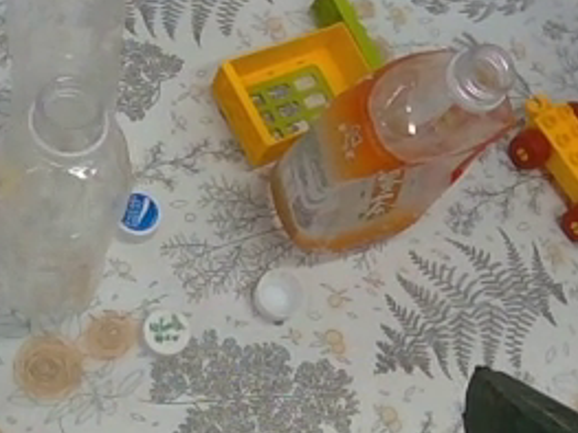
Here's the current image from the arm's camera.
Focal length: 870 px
(1) Out of point 475,117 and point 172,234, which is closer in? Answer in a sentence.
Solution: Looking at point 475,117 and point 172,234, the camera sits closer to point 475,117.
(2) How far does the camera sit from point 227,429? Answer in a sentence.
Solution: From the look of it, point 227,429 is 508 mm from the camera.
(3) how far point 341,51 from point 346,18
Answer in a sentence.
Solution: The actual distance between point 341,51 and point 346,18 is close to 23 mm.
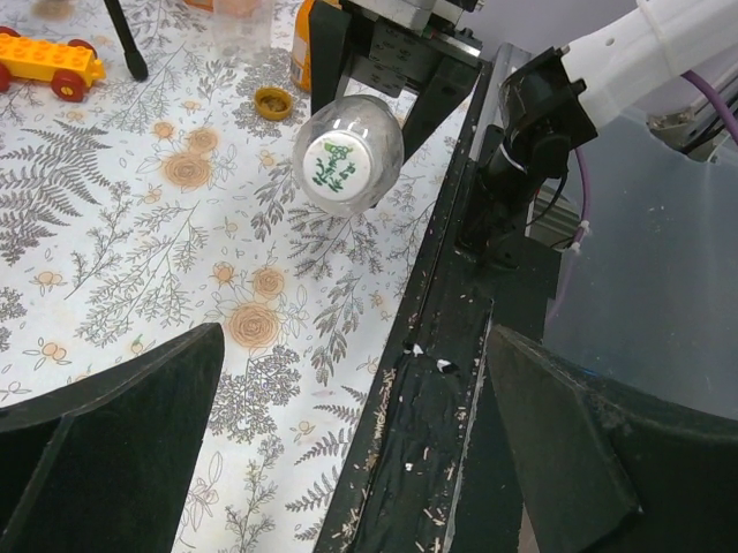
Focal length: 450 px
(4) Out of point 46,245 and point 52,531, which is closer in? Answer in a sentence.
Solution: Looking at point 46,245 and point 52,531, the camera sits closer to point 52,531.
(5) How far does the camera sit from point 119,101? Answer in a sentence.
Solution: From the look of it, point 119,101 is 449 mm from the camera.
(6) how far point 132,338 from point 35,248
Answer in a sentence.
Solution: The actual distance between point 132,338 and point 35,248 is close to 113 mm.
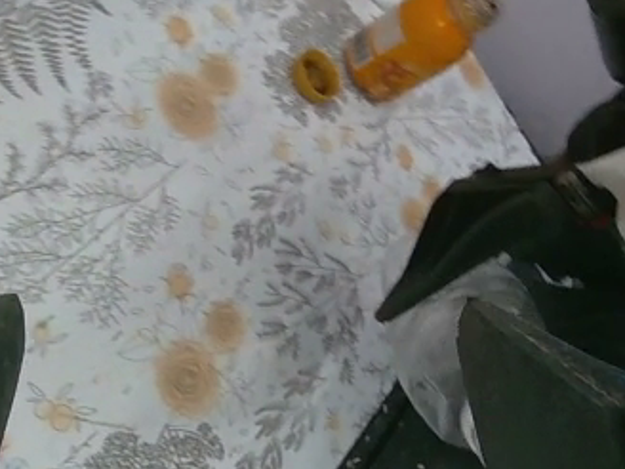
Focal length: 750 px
(7) Out of point 166,197 and point 370,0, which is closer in? Answer in a sentence.
Solution: Looking at point 166,197 and point 370,0, the camera sits closer to point 166,197.
(8) How far does the camera sit from point 614,157? Answer in a sentence.
Solution: From the look of it, point 614,157 is 318 mm from the camera.
(9) how far point 370,0 from point 456,218
Answer in a sentence.
Solution: The actual distance between point 370,0 and point 456,218 is close to 327 mm.
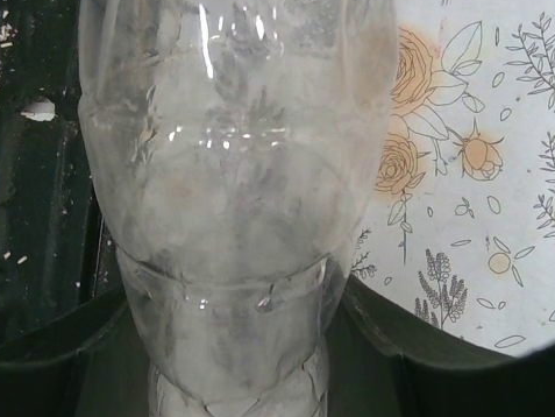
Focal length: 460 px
(10) Out of point 374,396 and point 65,143, which is closer in? Answer in a sentence.
Solution: Looking at point 374,396 and point 65,143, the camera sits closer to point 374,396.
(11) How far does the camera sit from point 439,258? Answer in a sentence.
Solution: From the look of it, point 439,258 is 207 mm from the camera.
(12) how far point 249,135 from point 73,297
Answer in a sentence.
Solution: The actual distance between point 249,135 and point 73,297 is close to 192 mm.
